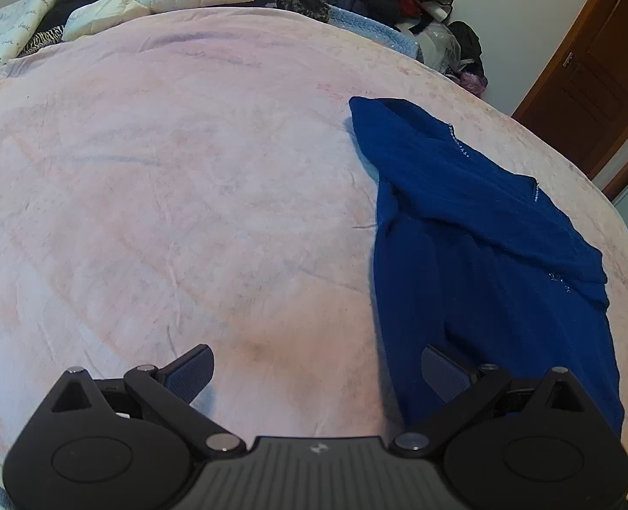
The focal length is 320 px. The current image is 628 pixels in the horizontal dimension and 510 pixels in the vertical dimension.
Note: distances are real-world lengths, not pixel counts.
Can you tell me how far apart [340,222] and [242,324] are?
11.7cm

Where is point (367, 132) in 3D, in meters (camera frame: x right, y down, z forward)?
(0.057, -0.133, 0.326)

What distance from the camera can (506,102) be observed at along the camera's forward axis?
1906 mm

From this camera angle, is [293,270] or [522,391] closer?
[522,391]

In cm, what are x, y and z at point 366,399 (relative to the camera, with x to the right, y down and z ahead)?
(3.2, 8.9, 18.2)

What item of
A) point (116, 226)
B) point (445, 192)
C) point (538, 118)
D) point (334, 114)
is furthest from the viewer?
point (538, 118)

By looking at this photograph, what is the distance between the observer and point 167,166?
24.0 centimetres

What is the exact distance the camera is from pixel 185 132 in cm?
27.0

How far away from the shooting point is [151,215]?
0.210m

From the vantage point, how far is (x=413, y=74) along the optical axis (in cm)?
58.0

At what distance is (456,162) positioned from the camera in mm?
368

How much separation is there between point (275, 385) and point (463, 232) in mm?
226

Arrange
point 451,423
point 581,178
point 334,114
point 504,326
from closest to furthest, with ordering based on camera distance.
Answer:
1. point 451,423
2. point 504,326
3. point 334,114
4. point 581,178

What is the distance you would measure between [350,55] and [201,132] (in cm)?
41.0

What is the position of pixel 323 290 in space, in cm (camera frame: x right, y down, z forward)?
(0.7, 2.4, 21.9)

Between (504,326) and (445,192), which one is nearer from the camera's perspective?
(504,326)

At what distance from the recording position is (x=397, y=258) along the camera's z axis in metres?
0.240

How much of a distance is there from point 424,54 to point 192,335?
1.970m

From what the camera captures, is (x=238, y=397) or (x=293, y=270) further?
(x=293, y=270)

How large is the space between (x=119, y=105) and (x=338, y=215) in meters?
0.259

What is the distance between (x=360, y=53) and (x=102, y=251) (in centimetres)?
60.0

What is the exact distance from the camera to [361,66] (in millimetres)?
510

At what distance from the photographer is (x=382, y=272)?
23.1 cm
